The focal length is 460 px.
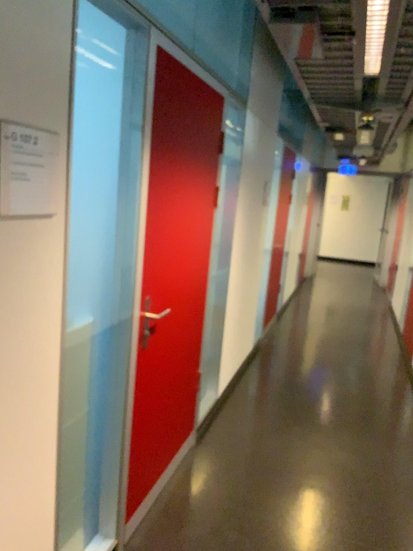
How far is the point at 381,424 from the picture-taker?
343 cm

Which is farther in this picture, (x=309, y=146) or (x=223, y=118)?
(x=309, y=146)

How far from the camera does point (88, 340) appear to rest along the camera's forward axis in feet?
5.66

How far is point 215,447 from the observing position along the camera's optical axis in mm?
2906

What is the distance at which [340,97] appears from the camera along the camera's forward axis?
3209 millimetres

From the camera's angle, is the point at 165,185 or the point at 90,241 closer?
the point at 90,241

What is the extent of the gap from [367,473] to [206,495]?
1031 millimetres

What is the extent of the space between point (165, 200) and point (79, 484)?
1.21 metres

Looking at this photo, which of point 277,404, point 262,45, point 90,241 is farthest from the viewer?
point 277,404

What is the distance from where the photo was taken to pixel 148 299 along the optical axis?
199 centimetres

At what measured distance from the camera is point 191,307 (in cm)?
261

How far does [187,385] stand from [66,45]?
77.2 inches

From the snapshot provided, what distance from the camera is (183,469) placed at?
2.64 meters

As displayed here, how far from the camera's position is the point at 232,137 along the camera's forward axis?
115 inches

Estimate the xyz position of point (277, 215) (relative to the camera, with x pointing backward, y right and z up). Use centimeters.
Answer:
(-491, 76, 57)

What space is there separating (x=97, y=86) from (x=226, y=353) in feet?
8.05

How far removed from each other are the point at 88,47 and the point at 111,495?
69.3 inches

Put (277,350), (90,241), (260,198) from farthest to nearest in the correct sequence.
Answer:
(277,350)
(260,198)
(90,241)

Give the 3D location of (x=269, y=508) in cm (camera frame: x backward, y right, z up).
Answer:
(-241, 33, -124)

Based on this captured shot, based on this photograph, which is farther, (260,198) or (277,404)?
(260,198)

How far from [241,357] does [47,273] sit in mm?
3130

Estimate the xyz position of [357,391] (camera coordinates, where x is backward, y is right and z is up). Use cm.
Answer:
(-397, 129, -105)

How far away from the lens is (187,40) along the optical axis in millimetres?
2975
